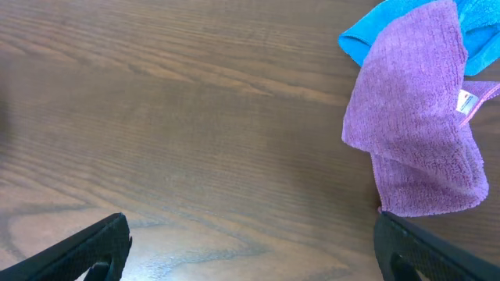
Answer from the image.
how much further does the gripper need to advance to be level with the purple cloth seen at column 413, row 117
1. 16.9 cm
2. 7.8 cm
1. 16.9 cm
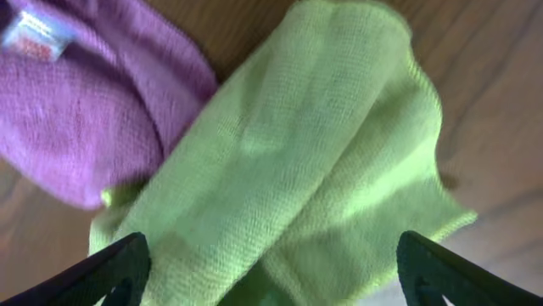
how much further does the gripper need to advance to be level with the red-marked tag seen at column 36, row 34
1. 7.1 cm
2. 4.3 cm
1. 7.1 cm
